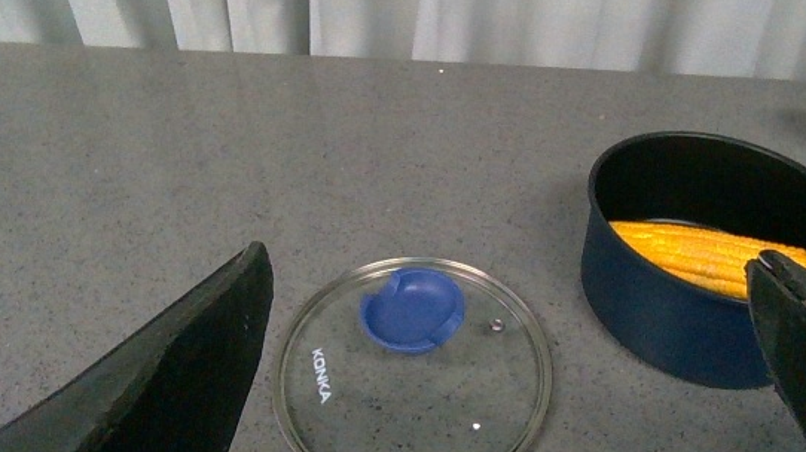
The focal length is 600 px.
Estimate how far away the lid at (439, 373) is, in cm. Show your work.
True size ≈ 16.4 cm
Edges: (275, 373), (552, 373)
Size in the image = 552 - 275 = 277 px
Distance = focal length × true size / size in the image = 600 × 16.4 / 277 = 35.5 cm
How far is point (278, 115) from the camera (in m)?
0.627
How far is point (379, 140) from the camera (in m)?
0.585
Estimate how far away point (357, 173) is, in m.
0.536
